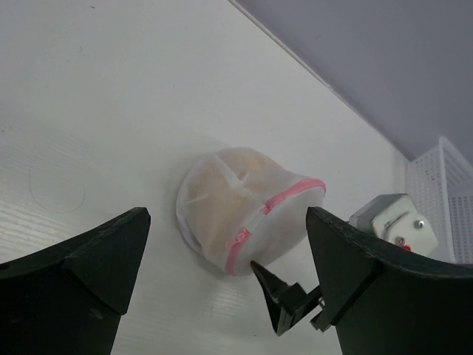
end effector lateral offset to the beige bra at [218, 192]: left by 17 millimetres
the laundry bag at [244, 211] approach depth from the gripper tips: 88 millimetres
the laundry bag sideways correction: right by 12 millimetres
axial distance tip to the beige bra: 117 millimetres
